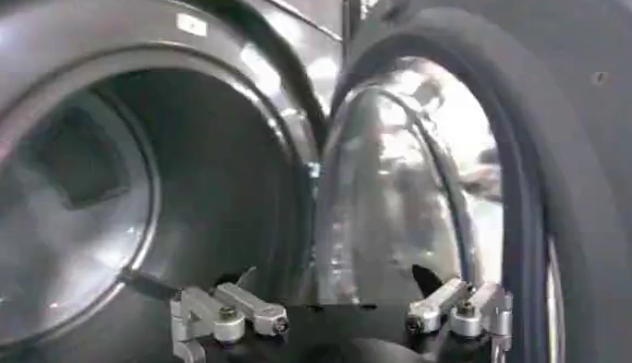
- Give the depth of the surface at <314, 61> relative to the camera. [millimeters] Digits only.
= 588
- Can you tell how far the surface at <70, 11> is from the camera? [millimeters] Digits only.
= 299
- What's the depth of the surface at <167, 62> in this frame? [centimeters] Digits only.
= 39.9
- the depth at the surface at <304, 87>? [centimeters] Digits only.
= 55.8
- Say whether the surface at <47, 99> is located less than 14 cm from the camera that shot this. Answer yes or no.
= No.
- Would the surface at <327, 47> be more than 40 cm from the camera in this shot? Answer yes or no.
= Yes.
